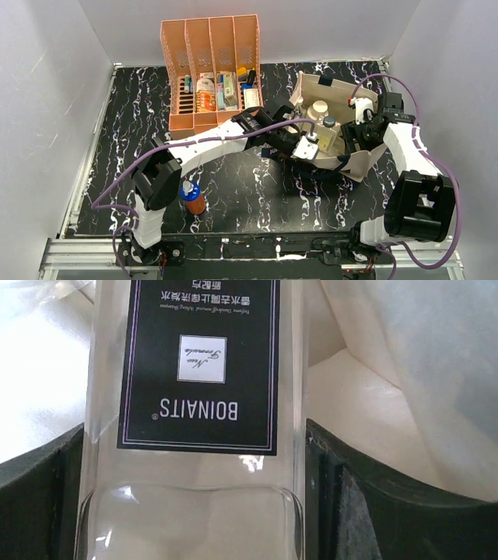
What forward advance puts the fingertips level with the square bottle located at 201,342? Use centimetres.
About 0.5 centimetres

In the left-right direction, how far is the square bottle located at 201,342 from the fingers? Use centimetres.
0.2 centimetres to the right

